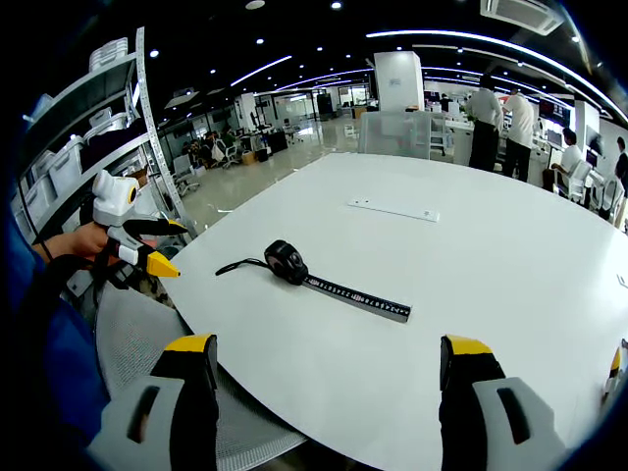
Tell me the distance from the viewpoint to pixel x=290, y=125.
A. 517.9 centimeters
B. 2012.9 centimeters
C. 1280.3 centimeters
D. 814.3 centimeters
A
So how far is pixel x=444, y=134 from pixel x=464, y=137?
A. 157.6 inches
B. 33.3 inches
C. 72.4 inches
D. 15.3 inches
D
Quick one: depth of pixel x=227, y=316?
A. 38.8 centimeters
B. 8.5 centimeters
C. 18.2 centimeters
A
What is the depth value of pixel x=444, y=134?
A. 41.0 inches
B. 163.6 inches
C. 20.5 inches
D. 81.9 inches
D
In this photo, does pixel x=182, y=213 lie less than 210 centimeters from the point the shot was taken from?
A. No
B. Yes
B
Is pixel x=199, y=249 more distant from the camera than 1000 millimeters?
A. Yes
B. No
B
